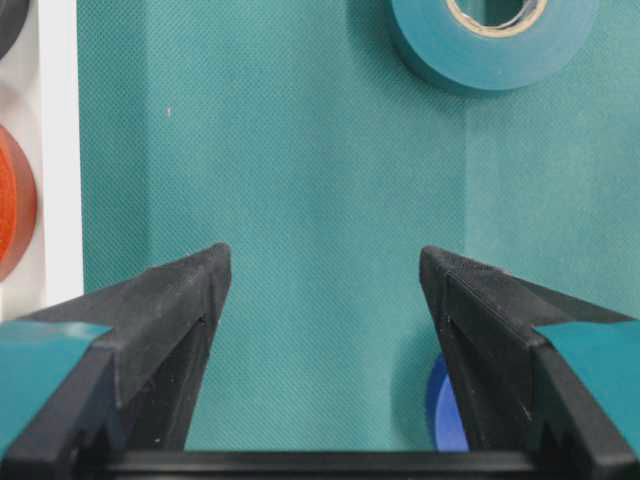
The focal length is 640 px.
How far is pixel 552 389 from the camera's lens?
0.09 metres

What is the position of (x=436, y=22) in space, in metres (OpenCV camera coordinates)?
(0.044, -0.073, 0.217)

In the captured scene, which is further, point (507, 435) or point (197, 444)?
point (197, 444)

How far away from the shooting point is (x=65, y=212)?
0.19 metres

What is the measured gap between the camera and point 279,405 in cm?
23.5

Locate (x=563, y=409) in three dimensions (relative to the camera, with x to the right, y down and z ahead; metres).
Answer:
(0.035, 0.024, 0.087)

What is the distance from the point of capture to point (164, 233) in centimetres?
23.2

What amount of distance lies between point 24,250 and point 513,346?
18.2 cm

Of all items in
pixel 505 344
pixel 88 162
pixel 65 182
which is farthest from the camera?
pixel 88 162

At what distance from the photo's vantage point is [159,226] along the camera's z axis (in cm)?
23.2

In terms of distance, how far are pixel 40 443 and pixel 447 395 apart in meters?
0.17

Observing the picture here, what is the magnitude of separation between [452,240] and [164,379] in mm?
137

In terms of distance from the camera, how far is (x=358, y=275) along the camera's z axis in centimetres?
23.5

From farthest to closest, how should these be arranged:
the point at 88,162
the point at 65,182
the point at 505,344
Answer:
the point at 88,162 → the point at 65,182 → the point at 505,344

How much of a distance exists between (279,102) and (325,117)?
1.8 centimetres

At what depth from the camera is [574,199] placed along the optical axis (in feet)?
0.78

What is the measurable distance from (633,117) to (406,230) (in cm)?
9.6

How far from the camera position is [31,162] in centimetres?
22.7

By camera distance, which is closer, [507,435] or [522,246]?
[507,435]

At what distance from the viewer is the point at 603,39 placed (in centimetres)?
23.7

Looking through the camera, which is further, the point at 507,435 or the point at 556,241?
the point at 556,241

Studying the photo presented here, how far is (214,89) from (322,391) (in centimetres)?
11.8

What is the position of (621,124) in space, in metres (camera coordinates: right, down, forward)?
(0.117, -0.042, 0.238)
